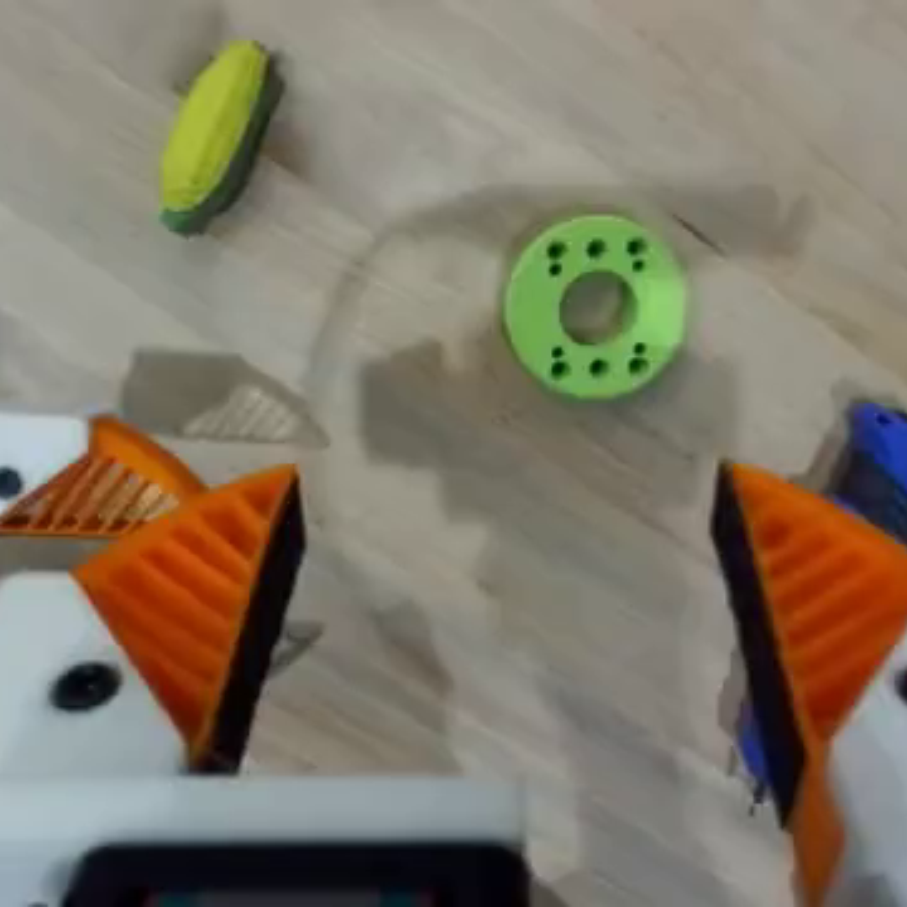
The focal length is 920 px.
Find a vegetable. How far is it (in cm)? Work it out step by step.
Pixel: (215, 132)
Edges: (173, 121), (258, 153)
Size in pixels = sqrt((258 - 173)**2 + (153 - 121)**2) = 91 px
Real size ~ 3.9 cm
Distance = focal length * real size / size in pixels = 920 * 3.9 / 91 = 39.4 cm
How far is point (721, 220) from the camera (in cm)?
45.4
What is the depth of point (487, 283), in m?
0.458
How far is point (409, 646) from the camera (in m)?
0.495
